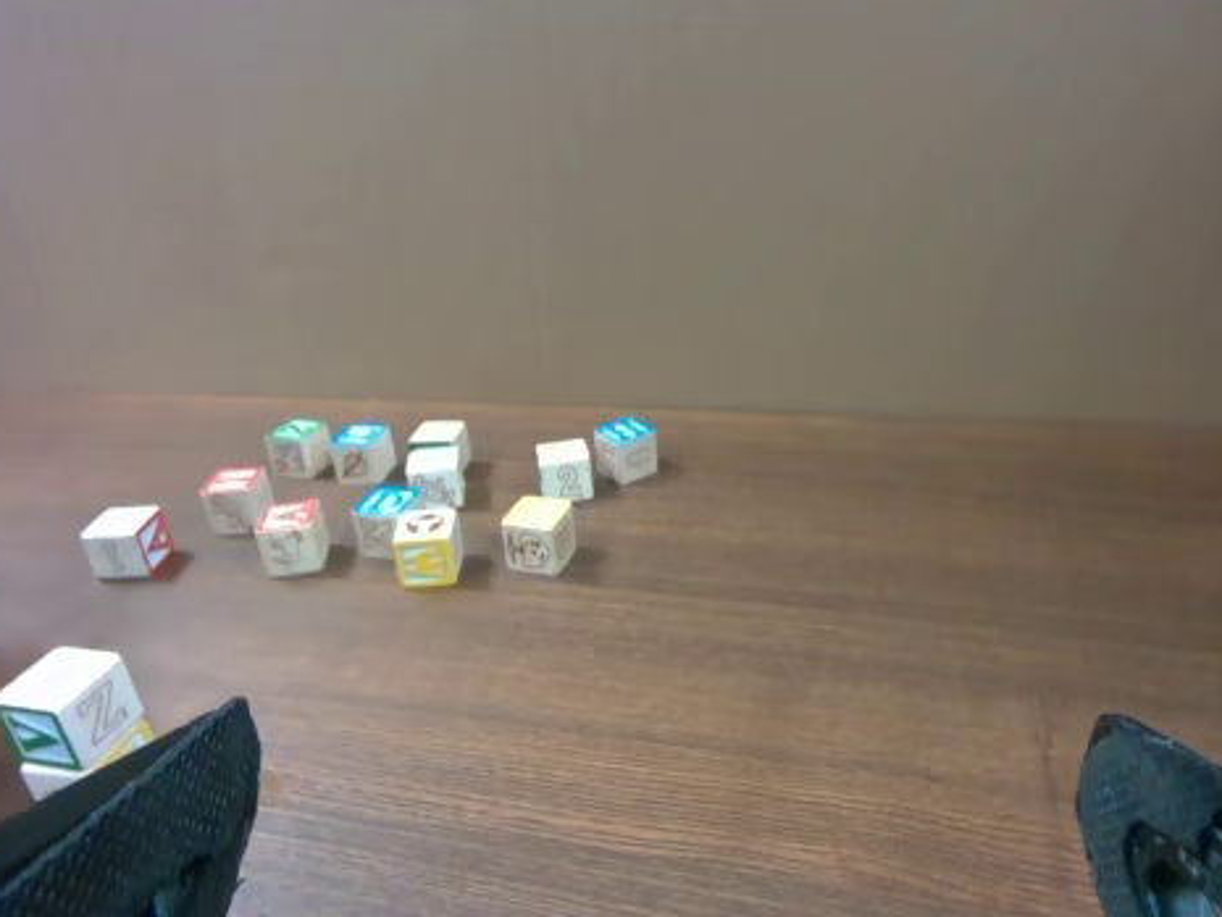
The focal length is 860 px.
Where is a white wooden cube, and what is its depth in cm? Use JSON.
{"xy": [127, 539], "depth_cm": 46.1}
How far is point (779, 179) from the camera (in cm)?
56.6
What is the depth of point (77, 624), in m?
0.435
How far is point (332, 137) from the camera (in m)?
0.611
